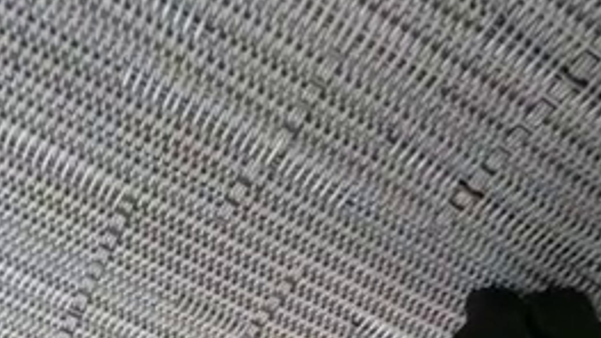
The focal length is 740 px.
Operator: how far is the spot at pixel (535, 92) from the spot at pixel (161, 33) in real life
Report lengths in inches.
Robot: ~1.7 inches
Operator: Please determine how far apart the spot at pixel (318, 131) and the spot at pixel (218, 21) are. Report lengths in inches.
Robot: ~0.7 inches
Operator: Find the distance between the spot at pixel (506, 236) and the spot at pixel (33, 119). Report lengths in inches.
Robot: ~2.4 inches
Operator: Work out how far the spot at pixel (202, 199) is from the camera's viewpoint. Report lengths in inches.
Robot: ~4.0 inches
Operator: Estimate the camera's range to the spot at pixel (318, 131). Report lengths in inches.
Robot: ~3.6 inches
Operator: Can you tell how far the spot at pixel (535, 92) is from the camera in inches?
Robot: ~3.2 inches
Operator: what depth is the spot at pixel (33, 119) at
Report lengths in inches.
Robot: ~3.9 inches
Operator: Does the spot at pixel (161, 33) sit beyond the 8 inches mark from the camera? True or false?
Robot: false
